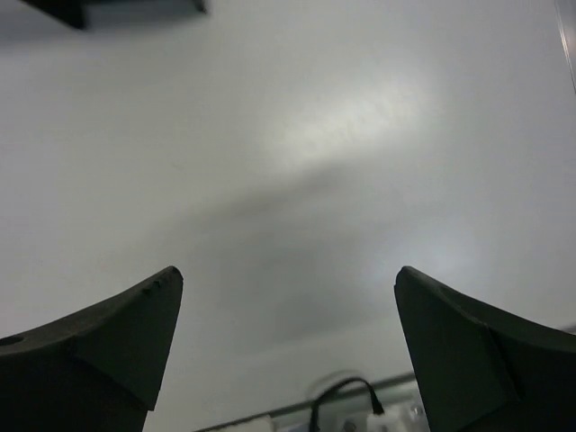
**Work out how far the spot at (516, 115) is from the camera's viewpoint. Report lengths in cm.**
~26.8 centimeters

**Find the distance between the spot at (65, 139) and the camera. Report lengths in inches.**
~11.6 inches

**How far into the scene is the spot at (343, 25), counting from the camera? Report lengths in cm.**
~26.5 centimeters

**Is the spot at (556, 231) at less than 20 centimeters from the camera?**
No

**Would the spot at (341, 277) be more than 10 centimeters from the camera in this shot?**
Yes

